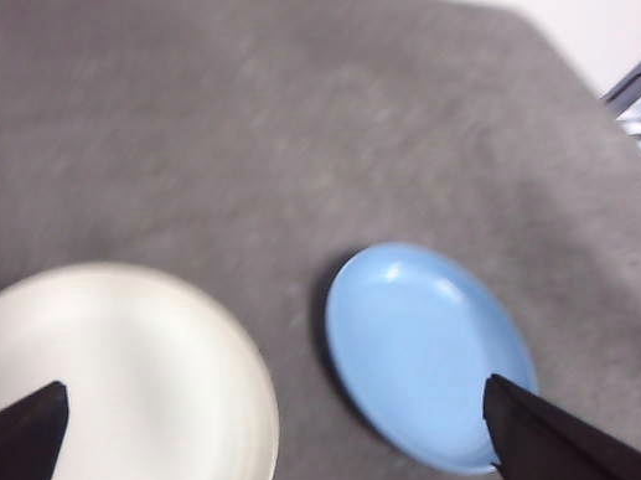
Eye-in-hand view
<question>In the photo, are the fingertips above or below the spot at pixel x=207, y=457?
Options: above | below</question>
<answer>above</answer>
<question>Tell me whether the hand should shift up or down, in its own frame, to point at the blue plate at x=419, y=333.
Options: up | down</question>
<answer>down</answer>
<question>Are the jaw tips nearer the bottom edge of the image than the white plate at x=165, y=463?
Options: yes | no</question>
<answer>no</answer>
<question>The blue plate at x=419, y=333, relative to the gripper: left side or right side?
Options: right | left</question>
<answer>right</answer>
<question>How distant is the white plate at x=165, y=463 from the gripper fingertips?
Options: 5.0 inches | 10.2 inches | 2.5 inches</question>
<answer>10.2 inches</answer>
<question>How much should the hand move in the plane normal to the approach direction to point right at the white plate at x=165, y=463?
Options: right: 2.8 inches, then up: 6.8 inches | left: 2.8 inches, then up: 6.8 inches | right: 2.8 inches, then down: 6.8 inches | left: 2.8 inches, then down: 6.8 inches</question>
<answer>left: 2.8 inches, then down: 6.8 inches</answer>
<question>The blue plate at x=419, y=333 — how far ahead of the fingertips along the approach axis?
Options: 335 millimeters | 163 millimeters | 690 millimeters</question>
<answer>335 millimeters</answer>
